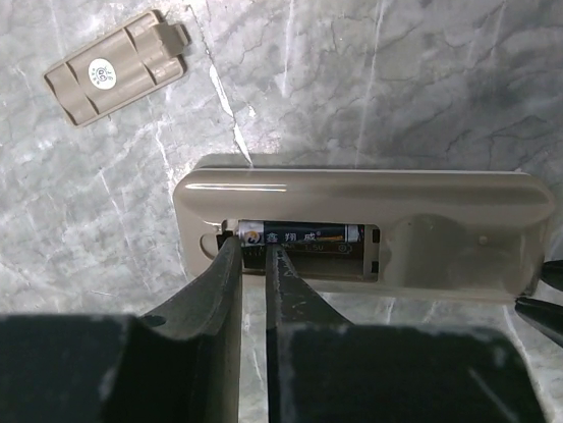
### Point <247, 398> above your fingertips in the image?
No.

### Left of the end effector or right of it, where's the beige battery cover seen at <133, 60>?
Left.

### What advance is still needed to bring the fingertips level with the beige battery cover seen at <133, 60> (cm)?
4.9cm.

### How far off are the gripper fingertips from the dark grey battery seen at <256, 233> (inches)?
0.3in.

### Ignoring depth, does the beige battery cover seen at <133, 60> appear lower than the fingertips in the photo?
No.

